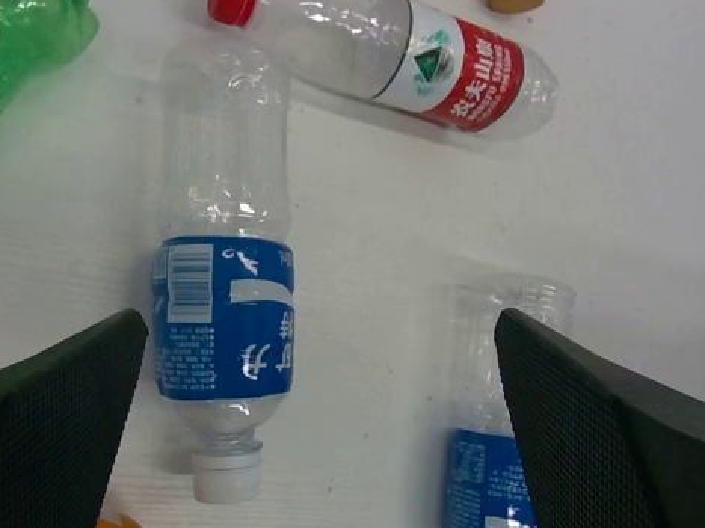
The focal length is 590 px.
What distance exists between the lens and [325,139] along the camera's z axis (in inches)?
13.95

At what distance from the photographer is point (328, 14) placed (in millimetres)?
310

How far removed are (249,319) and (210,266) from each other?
28 mm

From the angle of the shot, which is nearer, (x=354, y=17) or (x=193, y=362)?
(x=193, y=362)

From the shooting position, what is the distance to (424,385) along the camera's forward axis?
1.203ft

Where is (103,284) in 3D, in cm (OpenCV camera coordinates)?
(-11.9, 1.0, 27.9)

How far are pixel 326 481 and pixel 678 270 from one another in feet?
1.259

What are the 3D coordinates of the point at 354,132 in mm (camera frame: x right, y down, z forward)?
(1, -82, 366)

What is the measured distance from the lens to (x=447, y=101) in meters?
0.350

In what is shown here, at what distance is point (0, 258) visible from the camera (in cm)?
25.8

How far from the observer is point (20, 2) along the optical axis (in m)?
0.226

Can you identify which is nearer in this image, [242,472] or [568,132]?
[242,472]

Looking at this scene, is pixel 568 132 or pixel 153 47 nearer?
pixel 153 47

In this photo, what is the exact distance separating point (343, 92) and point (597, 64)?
27.4 cm

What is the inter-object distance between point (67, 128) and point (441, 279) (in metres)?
0.235

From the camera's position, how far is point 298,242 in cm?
33.5

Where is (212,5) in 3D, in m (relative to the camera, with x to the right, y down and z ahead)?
(-0.072, -0.133, 0.298)

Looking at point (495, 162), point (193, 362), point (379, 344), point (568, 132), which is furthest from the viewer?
point (568, 132)

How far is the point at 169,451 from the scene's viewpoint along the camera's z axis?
0.934 ft

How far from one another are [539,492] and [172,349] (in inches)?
6.72

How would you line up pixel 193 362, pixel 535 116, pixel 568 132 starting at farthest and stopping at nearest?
pixel 568 132 > pixel 535 116 > pixel 193 362

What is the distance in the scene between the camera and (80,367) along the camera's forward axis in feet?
0.386

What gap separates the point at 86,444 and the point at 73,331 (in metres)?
0.168
